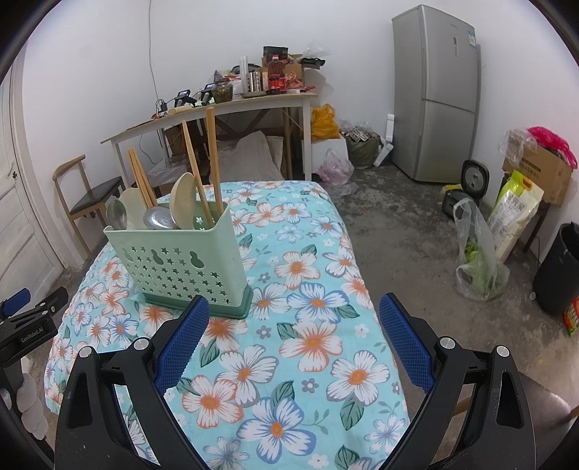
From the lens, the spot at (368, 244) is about 111 centimetres away.
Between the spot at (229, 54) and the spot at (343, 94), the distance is 117 centimetres.
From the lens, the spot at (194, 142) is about 168 centimetres away.
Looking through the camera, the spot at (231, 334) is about 25 centimetres away.
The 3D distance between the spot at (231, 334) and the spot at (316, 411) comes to 14 centimetres.
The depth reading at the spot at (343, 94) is 176 centimetres.
